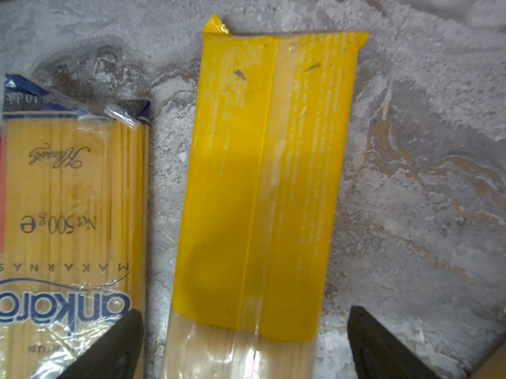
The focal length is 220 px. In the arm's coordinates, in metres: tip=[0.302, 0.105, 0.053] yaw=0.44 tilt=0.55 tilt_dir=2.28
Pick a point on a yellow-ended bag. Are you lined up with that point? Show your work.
Yellow-ended bag: at (263, 192)
Spot straight below the gripper: (246, 302)
Offset right in the picture ≈ 0.009 m
Offset up in the picture ≈ 0.052 m
Picture right, in the arm's axes = (cos(yaw), sin(yaw)) = (cos(0.44), sin(0.44)) = (0.905, 0.426)
Picture up, in the arm's axes = (-sin(yaw), cos(yaw)) = (-0.426, 0.905)
Move = offset right * picture right + offset up * picture up = 0.009 * (0.905, 0.426) + 0.052 * (-0.426, 0.905) = (-0.014, 0.051) m
Target = tip + move = (0.302, 0.105) + (-0.014, 0.051) = (0.288, 0.156) m
Distance to move = sqrt((-0.014)^2 + 0.051^2) = 0.053 m
Lined up (within 0.02 m)? 0.053 >= 0.02, so no
